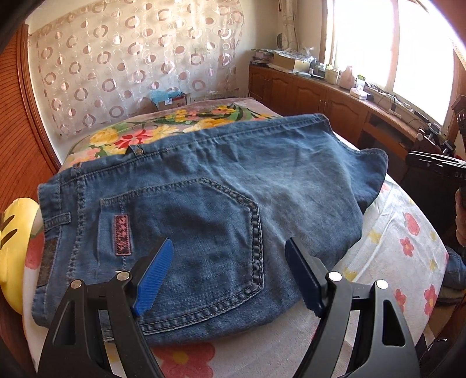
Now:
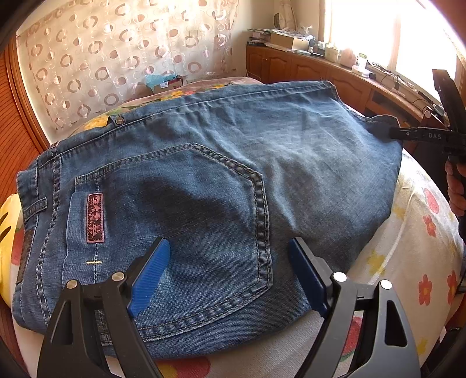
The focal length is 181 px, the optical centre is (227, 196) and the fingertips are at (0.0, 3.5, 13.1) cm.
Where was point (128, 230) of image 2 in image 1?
[151, 246]
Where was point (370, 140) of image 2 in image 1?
[353, 171]
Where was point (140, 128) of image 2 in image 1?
[158, 161]
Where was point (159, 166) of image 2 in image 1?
[176, 196]
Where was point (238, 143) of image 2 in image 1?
[240, 177]
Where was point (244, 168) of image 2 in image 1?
[244, 198]
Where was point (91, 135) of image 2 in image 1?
[113, 162]
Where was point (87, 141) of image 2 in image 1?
[110, 167]
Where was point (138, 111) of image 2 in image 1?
[155, 144]
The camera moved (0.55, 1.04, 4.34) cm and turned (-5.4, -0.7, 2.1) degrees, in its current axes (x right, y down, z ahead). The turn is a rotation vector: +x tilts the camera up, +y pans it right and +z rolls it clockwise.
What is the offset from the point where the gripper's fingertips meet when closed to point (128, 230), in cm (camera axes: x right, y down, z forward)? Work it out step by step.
In image 1: (151, 246)
Lens distortion: too large to triangulate
Depth by eye: about 11.2 cm
Right of the camera: about -7.0 cm
Down from the camera: about 2.4 cm
Offset = (right, down, depth) - fingertips = (-7.0, 2.4, 11.2) - (0.0, 3.5, 13.1) = (-7.0, -1.1, -1.9) cm
Between the fingers? no
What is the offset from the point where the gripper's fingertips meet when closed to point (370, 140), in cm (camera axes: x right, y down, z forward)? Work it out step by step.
In image 1: (353, 171)
Lens distortion: too large to triangulate
Depth by eye: about 18.7 cm
Right of the camera: about 20.1 cm
Down from the camera: about -7.9 cm
Offset = (right, down, depth) - fingertips = (20.1, -7.9, 18.7) - (0.0, 3.5, 13.1) = (20.1, -11.4, 5.6) cm
Between the fingers? no
